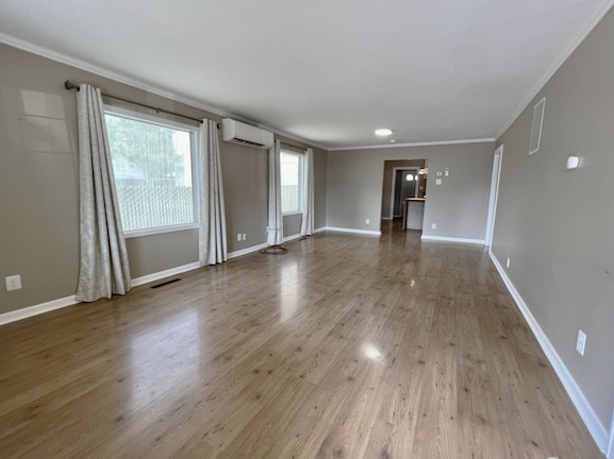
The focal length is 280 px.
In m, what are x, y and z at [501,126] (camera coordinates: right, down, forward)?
(3.30, -1.73, 4.68)

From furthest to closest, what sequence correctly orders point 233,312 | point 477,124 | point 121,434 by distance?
1. point 477,124
2. point 233,312
3. point 121,434

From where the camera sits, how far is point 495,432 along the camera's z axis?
1375mm

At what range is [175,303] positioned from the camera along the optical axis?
9.56 feet

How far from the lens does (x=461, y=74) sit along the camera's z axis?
2.64 meters

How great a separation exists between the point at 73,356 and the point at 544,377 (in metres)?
3.20

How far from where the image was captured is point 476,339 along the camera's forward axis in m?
2.26

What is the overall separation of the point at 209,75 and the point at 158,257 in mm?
2249

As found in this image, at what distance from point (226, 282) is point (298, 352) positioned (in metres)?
1.79

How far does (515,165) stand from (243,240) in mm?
4221

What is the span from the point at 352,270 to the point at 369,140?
351 centimetres

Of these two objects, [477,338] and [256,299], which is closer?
[477,338]

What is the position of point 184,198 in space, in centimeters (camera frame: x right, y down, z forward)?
(-170, -43, 393)

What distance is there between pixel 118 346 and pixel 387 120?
441cm

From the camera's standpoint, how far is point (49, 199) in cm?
257

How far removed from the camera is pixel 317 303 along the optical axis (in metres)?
2.96

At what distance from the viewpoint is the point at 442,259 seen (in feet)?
15.7

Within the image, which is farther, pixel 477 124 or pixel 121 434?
pixel 477 124

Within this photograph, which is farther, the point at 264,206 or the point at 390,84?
the point at 264,206

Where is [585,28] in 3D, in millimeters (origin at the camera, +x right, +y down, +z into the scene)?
(1813, -1308, 1788)

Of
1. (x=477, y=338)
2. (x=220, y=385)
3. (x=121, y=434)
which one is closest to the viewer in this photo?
(x=121, y=434)

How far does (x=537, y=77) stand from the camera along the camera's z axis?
2.62 meters

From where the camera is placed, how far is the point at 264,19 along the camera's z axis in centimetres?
187
